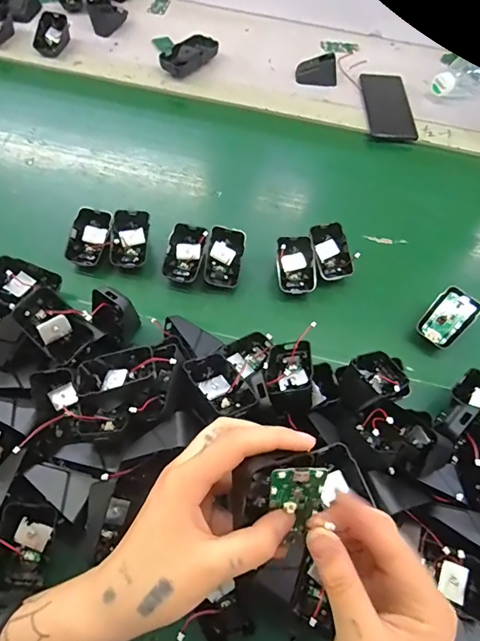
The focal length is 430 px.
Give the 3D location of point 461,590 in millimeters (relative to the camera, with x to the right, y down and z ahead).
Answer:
(184, 224, 357)

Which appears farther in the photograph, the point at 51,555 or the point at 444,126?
the point at 444,126

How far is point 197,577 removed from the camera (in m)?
0.228

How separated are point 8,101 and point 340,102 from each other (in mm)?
565

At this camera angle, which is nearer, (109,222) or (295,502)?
(295,502)

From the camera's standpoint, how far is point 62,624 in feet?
0.765

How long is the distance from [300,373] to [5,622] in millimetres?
285

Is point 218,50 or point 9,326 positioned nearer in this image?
point 9,326

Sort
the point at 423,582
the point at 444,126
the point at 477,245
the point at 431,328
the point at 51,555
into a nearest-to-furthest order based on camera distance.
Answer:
the point at 423,582 < the point at 51,555 < the point at 431,328 < the point at 477,245 < the point at 444,126

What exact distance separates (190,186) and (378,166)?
0.912 ft

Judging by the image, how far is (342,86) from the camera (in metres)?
0.728

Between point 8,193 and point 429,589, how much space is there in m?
0.611

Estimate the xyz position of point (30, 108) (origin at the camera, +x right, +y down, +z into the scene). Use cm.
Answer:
(-35.6, -36.1, 73.1)

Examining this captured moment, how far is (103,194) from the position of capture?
580mm

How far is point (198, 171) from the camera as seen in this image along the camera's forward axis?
615 millimetres

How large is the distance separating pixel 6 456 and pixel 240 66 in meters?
0.704

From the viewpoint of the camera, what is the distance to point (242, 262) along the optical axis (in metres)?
0.536

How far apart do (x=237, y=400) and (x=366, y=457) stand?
0.121 m

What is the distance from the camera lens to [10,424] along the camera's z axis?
15.01 inches

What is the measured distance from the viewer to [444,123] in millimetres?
698

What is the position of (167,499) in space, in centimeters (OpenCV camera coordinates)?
(-4.1, 10.0, 24.1)

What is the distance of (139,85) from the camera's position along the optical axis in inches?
27.41

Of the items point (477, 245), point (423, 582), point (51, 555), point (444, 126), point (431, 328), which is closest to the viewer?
point (423, 582)
